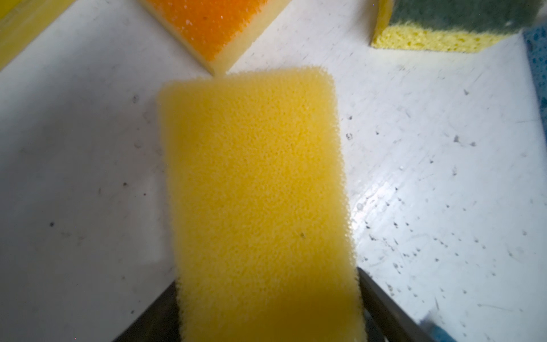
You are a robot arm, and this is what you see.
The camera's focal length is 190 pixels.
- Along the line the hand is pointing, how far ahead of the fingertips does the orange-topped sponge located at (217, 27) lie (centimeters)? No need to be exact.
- About 4 cm along the axis.
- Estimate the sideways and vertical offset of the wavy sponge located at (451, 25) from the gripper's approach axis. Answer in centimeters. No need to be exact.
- It's 8 cm right and 10 cm up.
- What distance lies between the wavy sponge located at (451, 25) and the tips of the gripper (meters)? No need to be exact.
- 0.14 m from the fingertips.
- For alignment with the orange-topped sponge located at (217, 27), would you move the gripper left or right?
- The orange-topped sponge located at (217, 27)? left.
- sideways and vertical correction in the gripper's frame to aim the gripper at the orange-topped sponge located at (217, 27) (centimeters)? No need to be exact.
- You'd move 2 cm left and 10 cm up.
